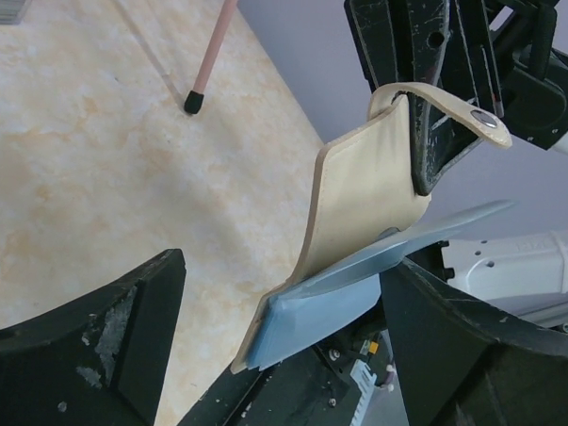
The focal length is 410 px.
**How far back from the lens is the point at 152,374 (mm)? Tell me briefly.**
I'd estimate 114 mm.

**What's the camera's distance to the point at 69,188 (mm)? Tell me briefly.**
Estimated at 333 mm.

**I need the actual distance from the point at 423,347 to the point at 69,188, not the on-screen one. Give it in mm. Tell me briefly.**
That's roughly 318 mm.

**How far does the point at 152,374 sit from the point at 117,23 (mm)? Tell me briefly.**
Best guess: 471 mm.

**Determine the distance from the point at 325,91 to the point at 156,314. Give it in mm. Tell me briefly.**
Roughly 718 mm in a straight line.

